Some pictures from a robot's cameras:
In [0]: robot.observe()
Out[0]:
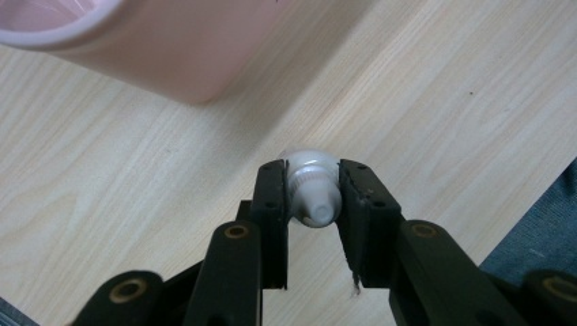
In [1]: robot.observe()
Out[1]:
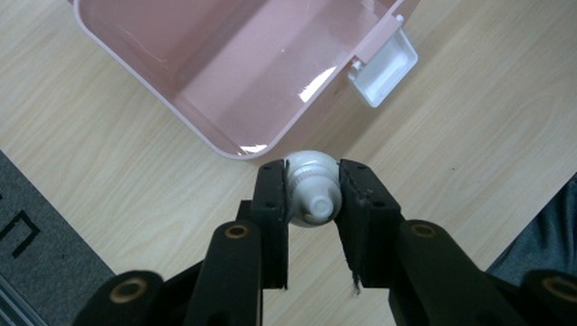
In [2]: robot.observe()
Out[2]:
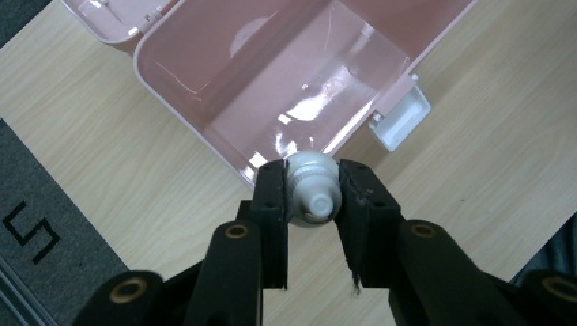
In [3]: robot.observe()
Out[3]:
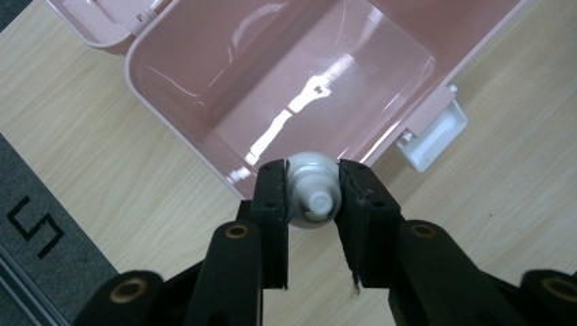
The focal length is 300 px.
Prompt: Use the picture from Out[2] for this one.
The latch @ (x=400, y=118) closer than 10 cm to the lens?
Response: no

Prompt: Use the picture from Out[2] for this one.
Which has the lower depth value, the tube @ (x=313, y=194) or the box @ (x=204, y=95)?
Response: tube

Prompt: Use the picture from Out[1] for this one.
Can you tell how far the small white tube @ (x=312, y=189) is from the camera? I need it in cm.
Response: 9.4

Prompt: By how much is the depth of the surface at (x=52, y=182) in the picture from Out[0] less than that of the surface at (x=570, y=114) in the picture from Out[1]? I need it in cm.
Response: 9.1

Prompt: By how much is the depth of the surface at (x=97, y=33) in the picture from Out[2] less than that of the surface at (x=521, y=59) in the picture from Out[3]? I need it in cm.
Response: 5.1

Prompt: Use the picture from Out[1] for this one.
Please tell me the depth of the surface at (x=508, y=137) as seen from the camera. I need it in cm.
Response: 28.1

